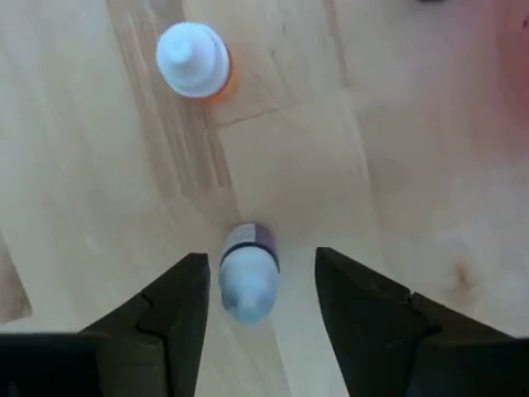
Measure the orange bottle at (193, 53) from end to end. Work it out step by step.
Physical size ≈ 1.8 cm
Opposite edges: (193, 22), (193, 98)
Apparent size = 98 - 22 = 76 px
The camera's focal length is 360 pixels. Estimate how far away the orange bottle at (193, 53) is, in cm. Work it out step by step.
Distance = focal length * physical size / apparent size = 360 * 1.8 / 76 = 8.5 cm
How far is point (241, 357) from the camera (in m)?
0.143
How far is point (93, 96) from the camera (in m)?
0.124
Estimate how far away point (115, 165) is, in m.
0.129
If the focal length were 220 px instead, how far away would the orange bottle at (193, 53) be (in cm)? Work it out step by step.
Distance = focal length * physical size / apparent size = 220 * 1.8 / 76 = 5.2 cm
